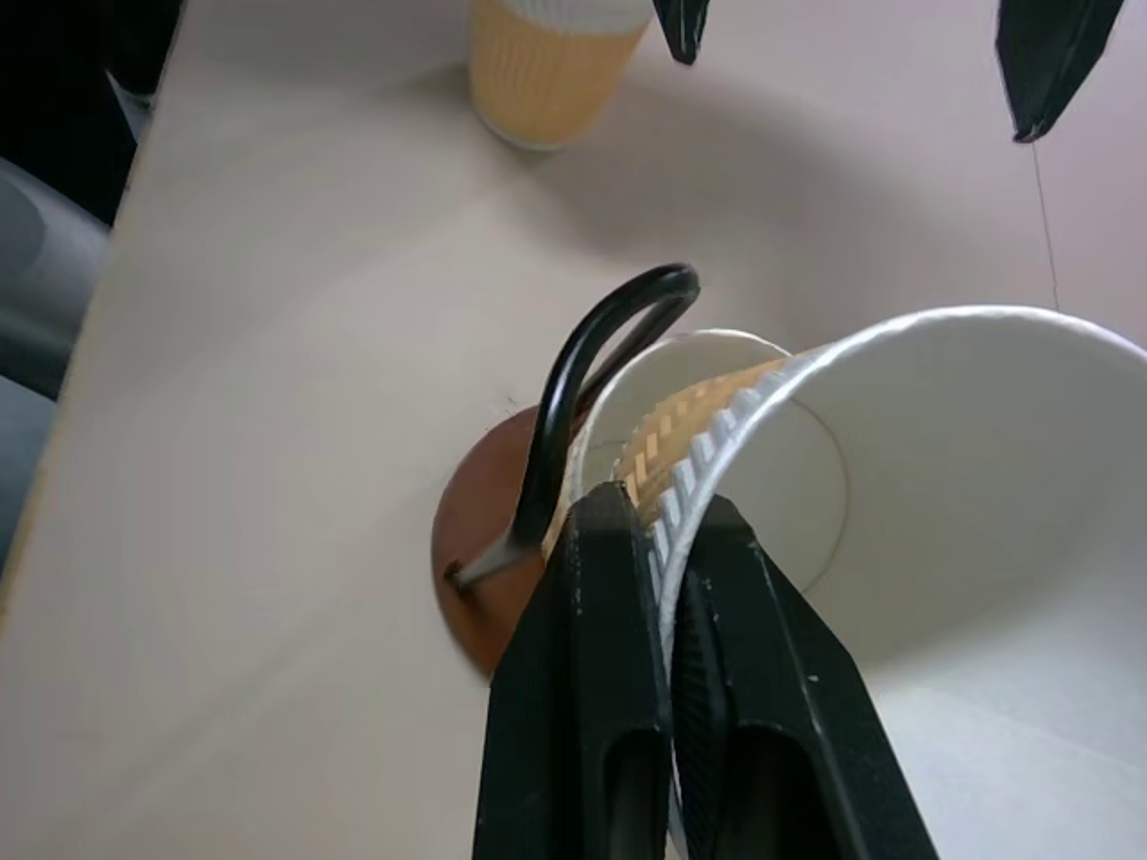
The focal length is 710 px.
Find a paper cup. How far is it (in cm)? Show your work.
Position in the image: (547, 58)
Edge pixels: (470, 75), (619, 75)
Apparent span = 619 - 470 = 149 px
True span ≈ 5.4 cm
Distance from the camera = focal length * true span / apparent span = 710 * 5.4 / 149 = 25.7 cm
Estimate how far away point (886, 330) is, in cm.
7.2
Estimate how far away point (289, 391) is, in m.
0.237
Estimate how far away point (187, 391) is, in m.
0.229
